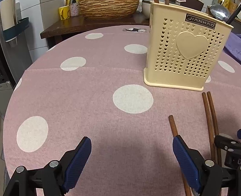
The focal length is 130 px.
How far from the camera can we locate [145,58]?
12.83 inches

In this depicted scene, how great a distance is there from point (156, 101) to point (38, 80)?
270mm

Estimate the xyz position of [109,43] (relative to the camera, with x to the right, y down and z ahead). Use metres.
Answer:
(-0.039, -0.173, 0.394)

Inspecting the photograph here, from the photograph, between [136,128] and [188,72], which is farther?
[188,72]

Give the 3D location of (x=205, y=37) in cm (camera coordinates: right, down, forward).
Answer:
(13.2, -9.8, 15.9)

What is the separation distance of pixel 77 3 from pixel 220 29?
0.96m

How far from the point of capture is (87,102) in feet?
0.73

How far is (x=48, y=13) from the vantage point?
623 millimetres

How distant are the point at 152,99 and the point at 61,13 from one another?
94.2 centimetres

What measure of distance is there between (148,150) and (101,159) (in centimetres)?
6.2

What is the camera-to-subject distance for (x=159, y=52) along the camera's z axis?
20.0 cm

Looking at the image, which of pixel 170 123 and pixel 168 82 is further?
pixel 168 82

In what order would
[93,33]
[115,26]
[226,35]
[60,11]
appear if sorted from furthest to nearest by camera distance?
[60,11]
[115,26]
[93,33]
[226,35]

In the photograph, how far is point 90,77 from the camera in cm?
27.0

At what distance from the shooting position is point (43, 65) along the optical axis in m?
0.32

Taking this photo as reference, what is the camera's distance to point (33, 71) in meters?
0.30

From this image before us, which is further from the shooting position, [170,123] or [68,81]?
[68,81]

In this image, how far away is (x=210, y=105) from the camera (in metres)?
0.21

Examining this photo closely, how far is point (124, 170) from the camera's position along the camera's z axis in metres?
0.14

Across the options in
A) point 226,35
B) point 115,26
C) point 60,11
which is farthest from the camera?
point 60,11

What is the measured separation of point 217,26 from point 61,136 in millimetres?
292

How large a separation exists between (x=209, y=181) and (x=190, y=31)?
0.19 meters

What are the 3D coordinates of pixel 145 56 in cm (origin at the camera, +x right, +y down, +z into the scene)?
(6.5, -11.2, 33.6)
